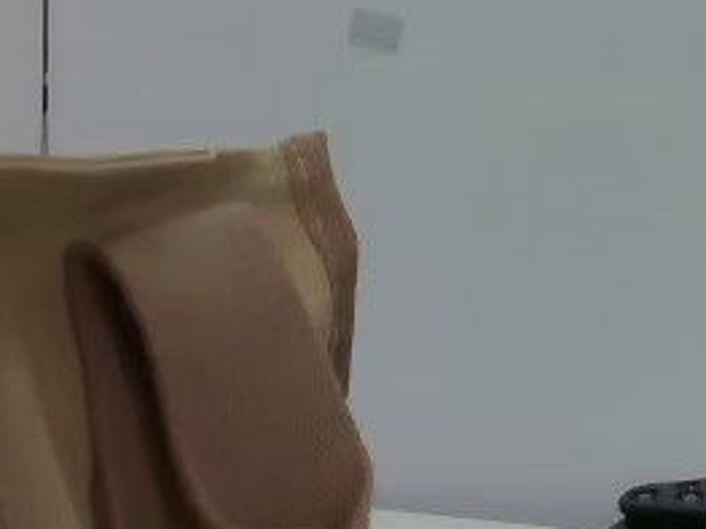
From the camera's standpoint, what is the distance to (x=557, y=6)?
0.875 metres

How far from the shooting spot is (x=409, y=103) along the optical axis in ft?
2.978

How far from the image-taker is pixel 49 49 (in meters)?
0.973

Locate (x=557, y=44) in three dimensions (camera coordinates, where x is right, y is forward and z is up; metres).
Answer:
(0.111, 0.878, 0.119)

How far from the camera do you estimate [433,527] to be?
91.4cm

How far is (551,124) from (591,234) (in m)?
0.064

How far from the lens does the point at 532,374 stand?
2.972 ft

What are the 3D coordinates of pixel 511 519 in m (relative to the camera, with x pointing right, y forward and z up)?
(0.087, 0.919, -0.140)

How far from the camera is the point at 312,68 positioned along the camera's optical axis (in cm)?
92.2

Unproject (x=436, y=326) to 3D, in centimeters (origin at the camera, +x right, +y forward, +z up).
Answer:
(4.7, 91.9, -3.4)

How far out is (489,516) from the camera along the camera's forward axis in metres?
0.923

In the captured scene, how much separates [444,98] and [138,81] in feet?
0.608

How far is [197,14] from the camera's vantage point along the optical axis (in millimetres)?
939

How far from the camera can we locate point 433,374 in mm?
922
